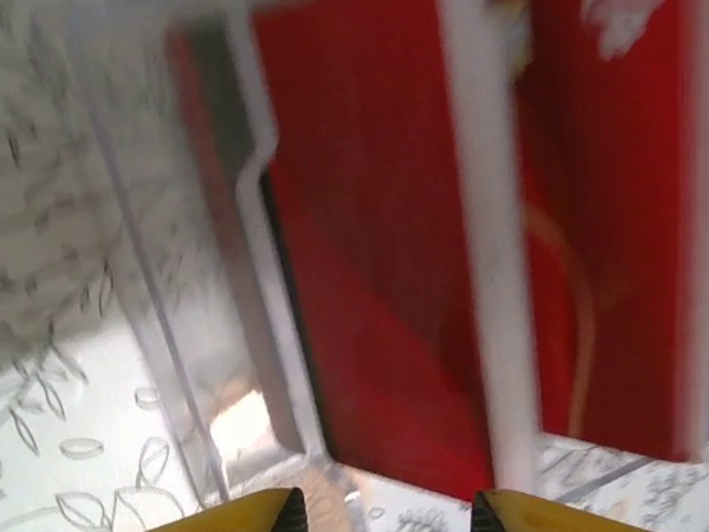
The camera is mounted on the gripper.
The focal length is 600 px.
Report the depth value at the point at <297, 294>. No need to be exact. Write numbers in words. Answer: five inches
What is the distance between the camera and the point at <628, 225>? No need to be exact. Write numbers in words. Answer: four inches
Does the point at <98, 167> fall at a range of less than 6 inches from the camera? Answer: yes
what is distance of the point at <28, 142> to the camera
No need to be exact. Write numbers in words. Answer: four inches
